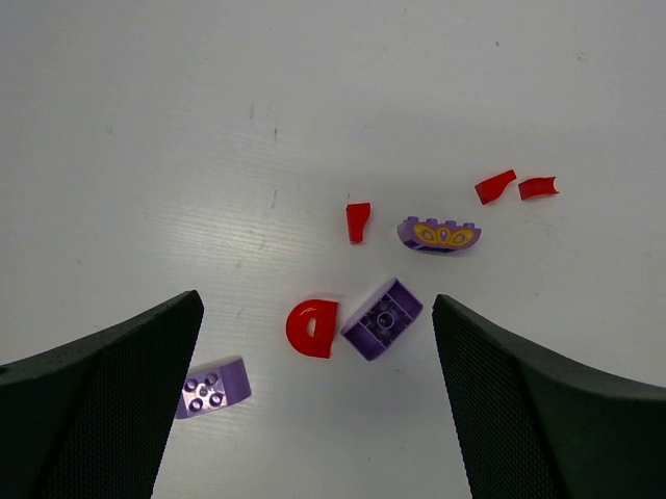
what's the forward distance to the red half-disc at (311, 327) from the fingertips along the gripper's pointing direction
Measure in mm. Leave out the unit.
84
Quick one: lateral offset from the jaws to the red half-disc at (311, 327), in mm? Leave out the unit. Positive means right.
-11
